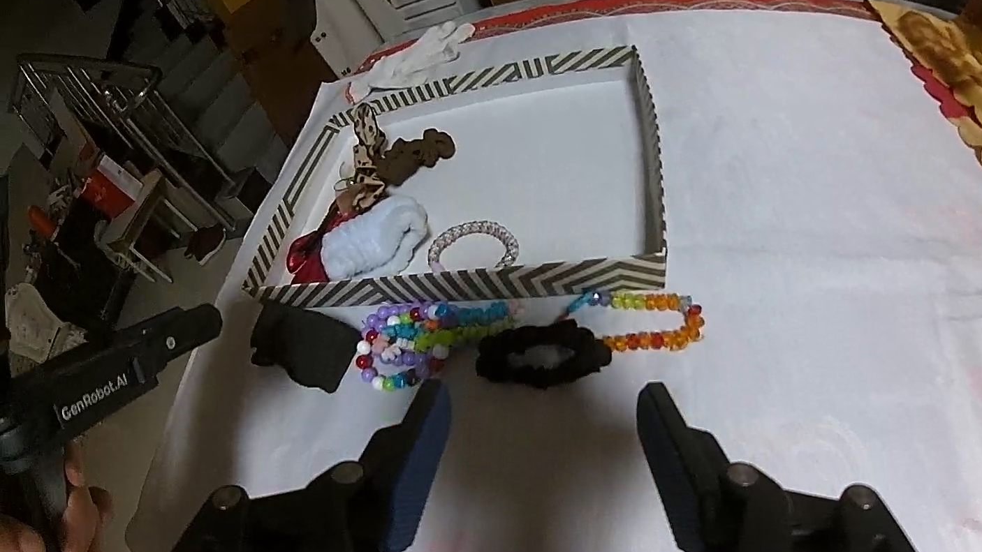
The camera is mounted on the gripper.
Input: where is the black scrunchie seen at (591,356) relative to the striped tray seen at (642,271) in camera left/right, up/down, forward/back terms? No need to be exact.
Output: 3 cm left, 4 cm down, 1 cm back
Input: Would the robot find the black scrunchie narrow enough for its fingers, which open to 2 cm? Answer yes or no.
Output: No
